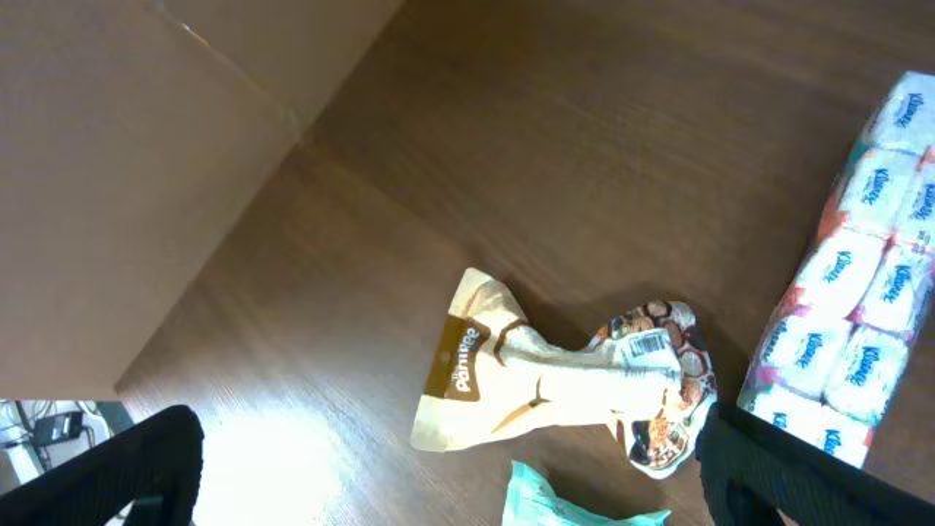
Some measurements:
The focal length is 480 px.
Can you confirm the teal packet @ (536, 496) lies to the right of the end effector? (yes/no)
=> Yes.
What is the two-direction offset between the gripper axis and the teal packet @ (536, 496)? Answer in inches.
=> Right 2.0in; down 8.9in.
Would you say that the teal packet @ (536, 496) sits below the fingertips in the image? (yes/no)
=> Yes.
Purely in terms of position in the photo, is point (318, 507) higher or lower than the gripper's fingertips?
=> Lower.
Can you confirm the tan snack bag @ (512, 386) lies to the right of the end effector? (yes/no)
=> Yes.
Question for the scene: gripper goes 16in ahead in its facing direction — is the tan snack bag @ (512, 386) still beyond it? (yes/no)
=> No.
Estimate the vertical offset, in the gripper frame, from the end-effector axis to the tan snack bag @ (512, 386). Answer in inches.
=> Down 6.7in.
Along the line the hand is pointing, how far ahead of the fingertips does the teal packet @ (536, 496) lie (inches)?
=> ~6.3in.
